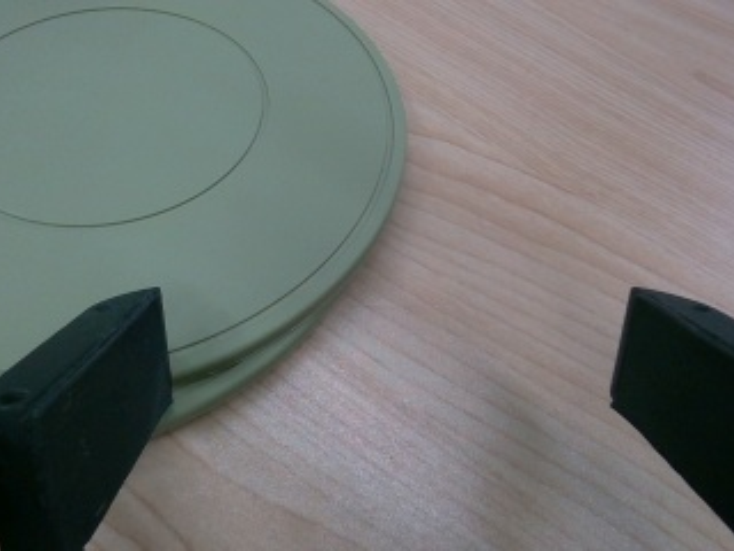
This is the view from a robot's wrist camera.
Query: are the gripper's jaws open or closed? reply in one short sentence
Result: the gripper's jaws are open.
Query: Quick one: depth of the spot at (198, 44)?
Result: 14.1 centimetres
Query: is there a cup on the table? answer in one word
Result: no
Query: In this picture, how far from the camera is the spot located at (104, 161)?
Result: 10.8 centimetres
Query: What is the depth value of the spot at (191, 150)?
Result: 11.5 centimetres
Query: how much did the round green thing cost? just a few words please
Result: can't tell from the photo
